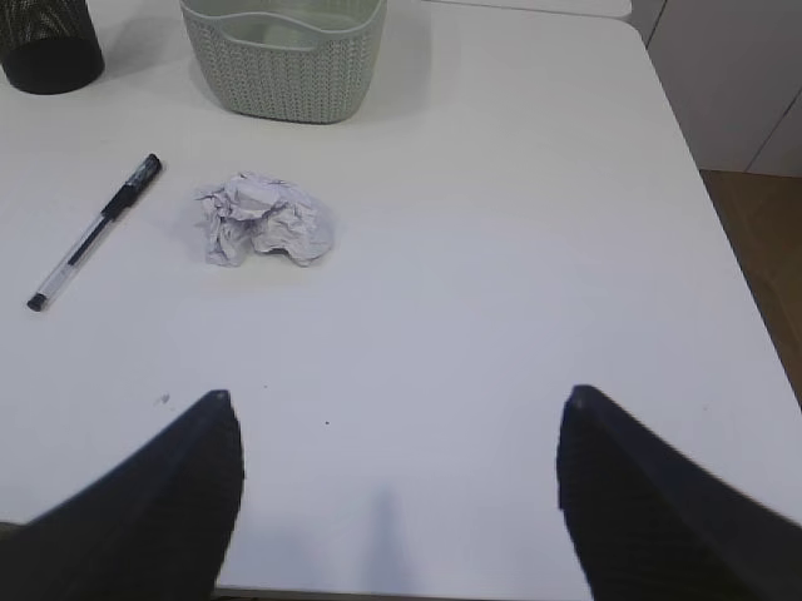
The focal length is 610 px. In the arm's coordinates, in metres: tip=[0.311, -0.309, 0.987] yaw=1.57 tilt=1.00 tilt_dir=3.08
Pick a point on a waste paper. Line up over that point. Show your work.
Waste paper: pixel (262, 219)
Going straight down, the gripper lands at: (349, 570)
Gap right in the picture: about -0.065 m
Gap up in the picture: about 0.213 m
Picture right, in the arm's axes = (cos(yaw), sin(yaw)) = (cos(1.57), sin(1.57)) = (0.001, 1.000)
Picture up, in the arm's axes = (-sin(yaw), cos(yaw)) = (-1.000, 0.001)
Move = gap right * picture right + gap up * picture up = -0.065 * (0.001, 1.000) + 0.213 * (-1.000, 0.001) = (-0.213, -0.065) m
Target = tip + move = (0.311, -0.309) + (-0.213, -0.065) = (0.098, -0.374) m
Distance to move = sqrt((-0.213)^2 + (-0.065)^2) = 0.223 m
Lined up before the move (within 0.02 m)? 0.223 >= 0.02, so no
